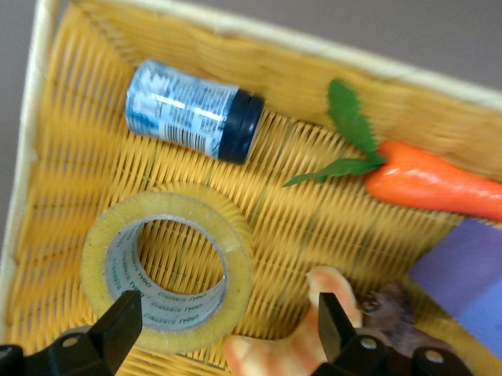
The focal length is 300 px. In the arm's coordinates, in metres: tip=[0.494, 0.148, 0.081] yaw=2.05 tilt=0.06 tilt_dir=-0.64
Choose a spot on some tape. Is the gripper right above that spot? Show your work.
Tape: at (239, 266)
Where the gripper would land: (238, 275)
Offset right in the image ≈ 0.001 m
Offset up in the image ≈ 0.006 m
Image right, in the arm's axes = (cos(yaw), sin(yaw)) = (cos(2.05), sin(2.05)) = (-0.461, 0.887)
Image up, in the arm's axes = (-sin(yaw), cos(yaw)) = (-0.887, -0.461)
Move = offset right × image right + offset up × image up = 0.001 × (-0.461, 0.887) + 0.006 × (-0.887, -0.461) = (-0.006, -0.002) m
Goal = tip + move = (0.494, 0.148) + (-0.006, -0.002) = (0.488, 0.146) m
Length of the move = √((-0.006)² + (-0.002)²) = 0.006 m
Lined up (within 0.02 m)? 0.006 < 0.02, so yes
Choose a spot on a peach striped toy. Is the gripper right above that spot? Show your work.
Peach striped toy: at (294, 348)
Where the gripper would land: (238, 275)
Offset right in the image ≈ 0.039 m
Offset up in the image ≈ -0.069 m
Image right, in the arm's axes = (cos(yaw), sin(yaw)) = (cos(2.05), sin(2.05)) = (-0.461, 0.887)
Image up, in the arm's axes = (-sin(yaw), cos(yaw)) = (-0.887, -0.461)
Move = offset right × image right + offset up × image up = 0.039 × (-0.461, 0.887) + (-0.069) × (-0.887, -0.461) = (0.043, 0.066) m
Goal = tip + move = (0.494, 0.148) + (0.043, 0.066) = (0.537, 0.214) m
Length of the move = √(0.043² + 0.066²) = 0.079 m
Lined up (within 0.02 m)? 0.079 ≥ 0.02, so no
